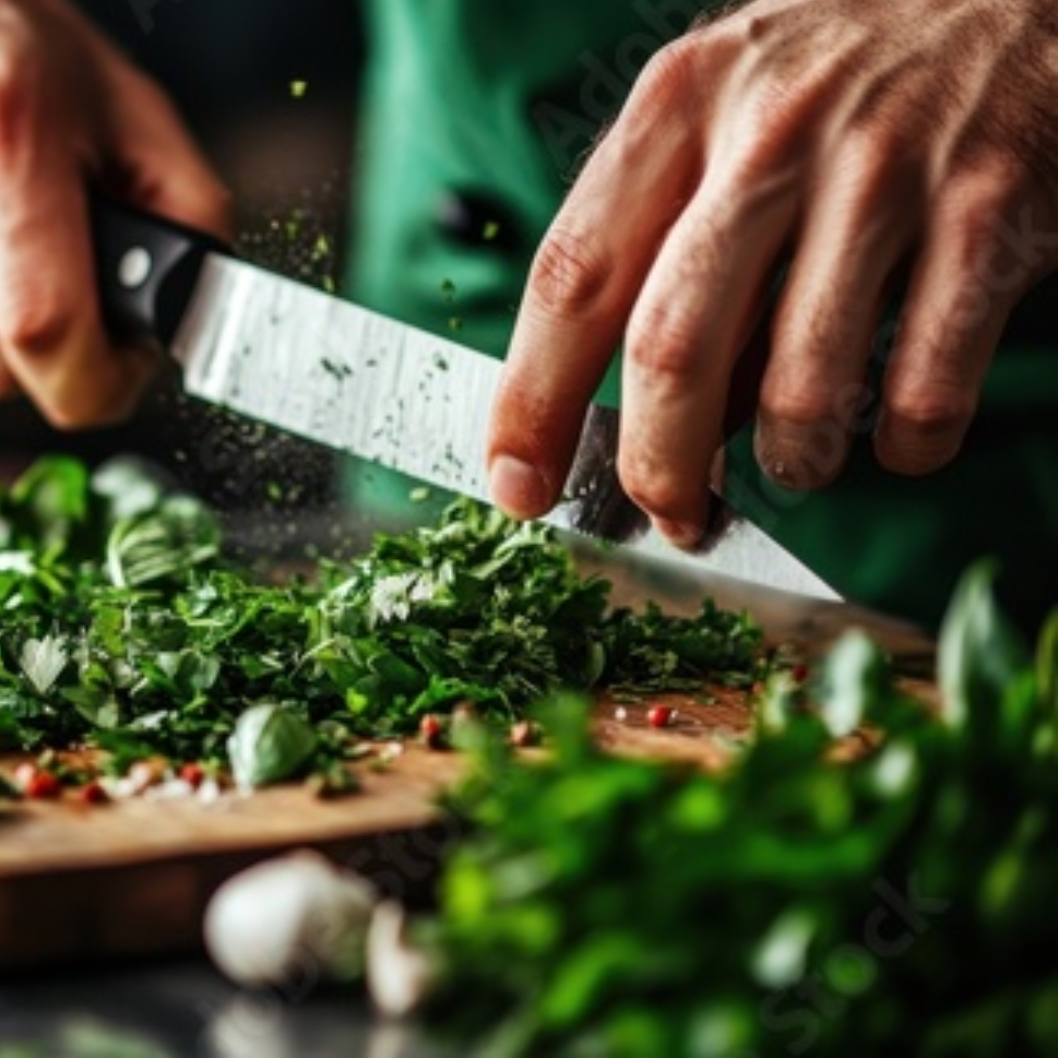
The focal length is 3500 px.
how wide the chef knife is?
0.041 m

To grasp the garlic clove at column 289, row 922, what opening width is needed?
0.030 m

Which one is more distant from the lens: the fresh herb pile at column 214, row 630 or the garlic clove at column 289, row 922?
the fresh herb pile

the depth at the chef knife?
1.008 m

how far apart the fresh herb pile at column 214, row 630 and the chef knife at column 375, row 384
0.097 m

